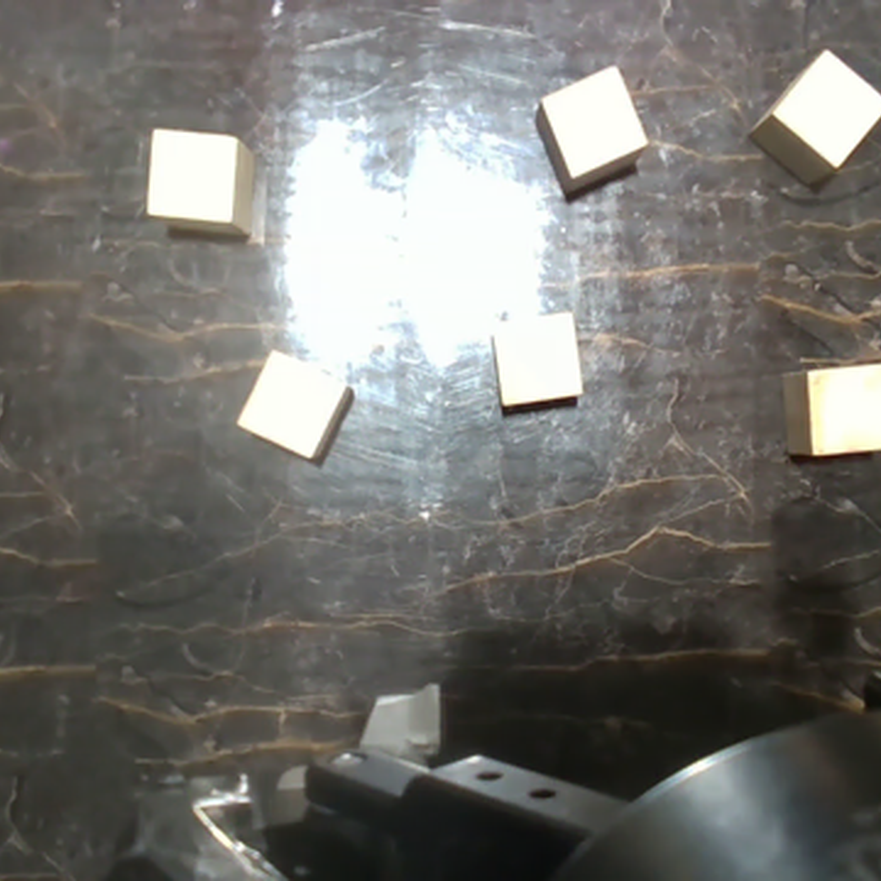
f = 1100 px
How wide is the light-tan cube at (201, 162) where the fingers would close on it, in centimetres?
3.7 centimetres

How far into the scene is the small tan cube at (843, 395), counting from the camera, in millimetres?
394 millimetres

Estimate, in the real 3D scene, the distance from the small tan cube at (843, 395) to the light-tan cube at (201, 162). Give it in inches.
9.5 inches

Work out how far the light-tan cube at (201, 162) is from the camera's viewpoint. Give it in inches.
15.5 inches

